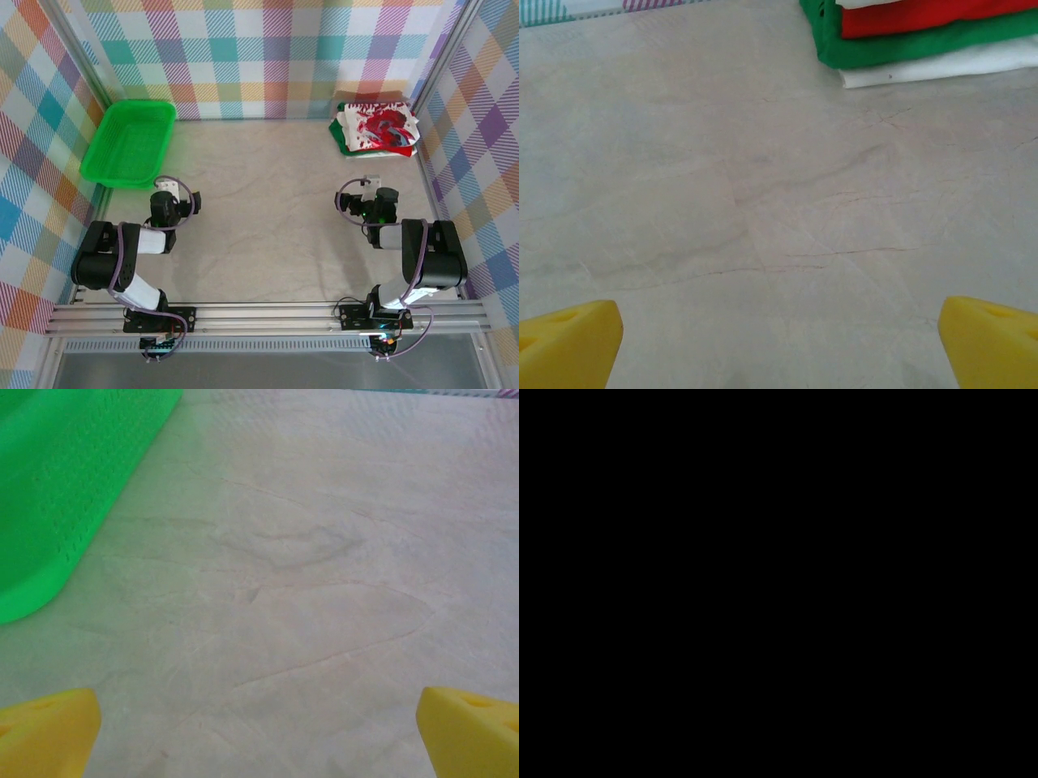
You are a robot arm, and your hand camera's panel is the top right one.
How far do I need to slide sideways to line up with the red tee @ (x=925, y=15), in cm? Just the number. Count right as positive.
+8.8
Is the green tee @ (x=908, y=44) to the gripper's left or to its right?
right
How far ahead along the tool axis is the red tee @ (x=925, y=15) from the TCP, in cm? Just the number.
15.0
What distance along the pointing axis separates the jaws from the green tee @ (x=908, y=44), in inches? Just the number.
6.1
